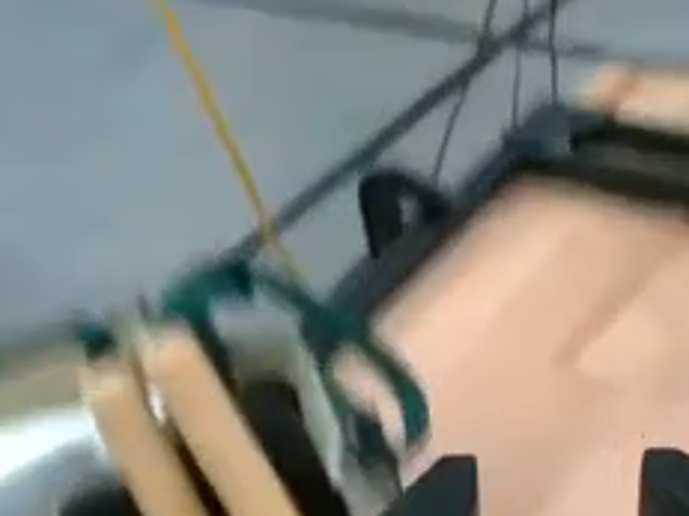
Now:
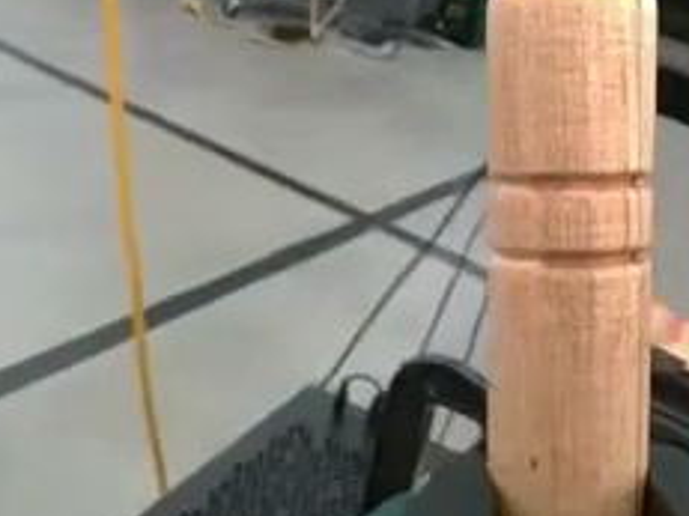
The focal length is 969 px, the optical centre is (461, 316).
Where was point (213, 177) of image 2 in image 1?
[355, 43]
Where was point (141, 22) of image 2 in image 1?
out of view
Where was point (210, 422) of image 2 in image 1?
hidden
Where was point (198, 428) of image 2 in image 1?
hidden
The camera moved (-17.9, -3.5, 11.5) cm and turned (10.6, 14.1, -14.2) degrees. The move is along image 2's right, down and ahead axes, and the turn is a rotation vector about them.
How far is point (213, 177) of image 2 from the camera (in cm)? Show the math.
In image 1: (355, 43)
Lens distortion: small
Without the rotation = (355, 43) rotated by (-10.6, -14.1, 14.2) degrees = (164, 172)
Parallax in x = 164 − 213 = -49 px
Pixels from centre = 164 − 461 = -297 px
Depth = (focal length × move right − pixels from centre × move ahead) / parallax = (969 × (-17.9) − (-297) × 11.5) / (-49) = (-17345.1 − (-3415.5)) / (-49) = -13929.6 / (-49) = 284.3 cm
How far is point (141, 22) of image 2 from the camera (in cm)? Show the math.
In image 1: out of view, so can't triangulate
Estimated depth ≈ 393.8 cm
